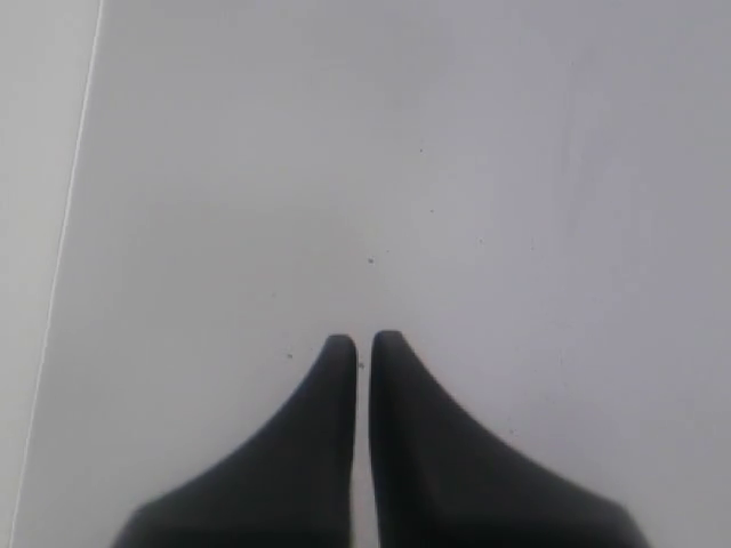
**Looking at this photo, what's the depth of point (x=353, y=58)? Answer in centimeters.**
75.3 centimeters or so.

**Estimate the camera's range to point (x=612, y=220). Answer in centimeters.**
About 71.4 centimeters from the camera.

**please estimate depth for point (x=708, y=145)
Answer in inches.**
28.3 inches.

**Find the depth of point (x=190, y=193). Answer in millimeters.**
Maybe 750 millimeters.

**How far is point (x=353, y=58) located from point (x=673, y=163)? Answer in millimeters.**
About 432 millimeters.

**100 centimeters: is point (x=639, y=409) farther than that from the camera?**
No

